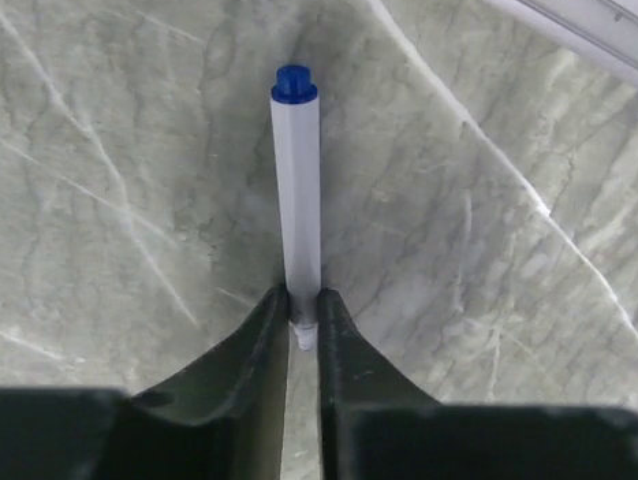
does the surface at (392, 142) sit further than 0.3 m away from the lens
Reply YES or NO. NO.
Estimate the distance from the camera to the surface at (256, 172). Approx. 0.126 m.
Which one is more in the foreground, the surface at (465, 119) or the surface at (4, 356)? The surface at (465, 119).
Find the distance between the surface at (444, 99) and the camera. Approx. 0.121 m.
